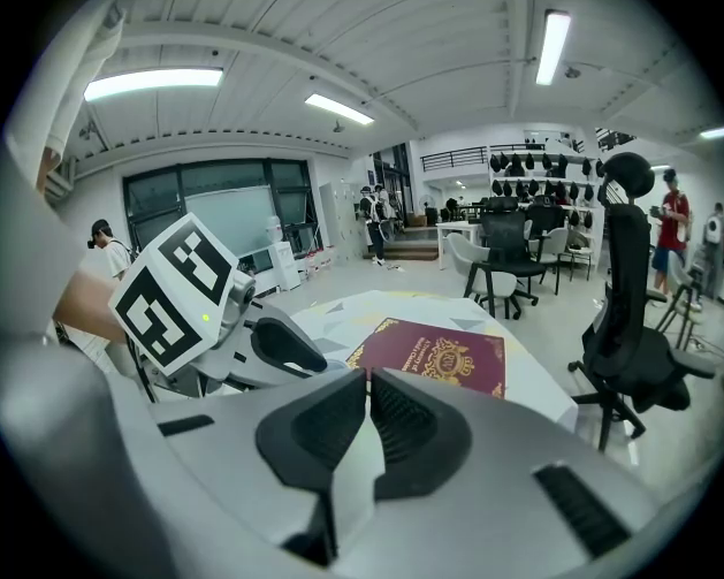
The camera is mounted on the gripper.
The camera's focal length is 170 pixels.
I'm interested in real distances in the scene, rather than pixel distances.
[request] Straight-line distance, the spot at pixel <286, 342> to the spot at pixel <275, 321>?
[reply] 2.5 centimetres.
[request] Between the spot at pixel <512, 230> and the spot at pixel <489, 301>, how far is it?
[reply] 115.2 centimetres.
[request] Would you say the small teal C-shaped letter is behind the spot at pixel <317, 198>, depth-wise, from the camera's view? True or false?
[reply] Not in view.
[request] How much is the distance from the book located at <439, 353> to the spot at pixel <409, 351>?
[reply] 4.5 centimetres.
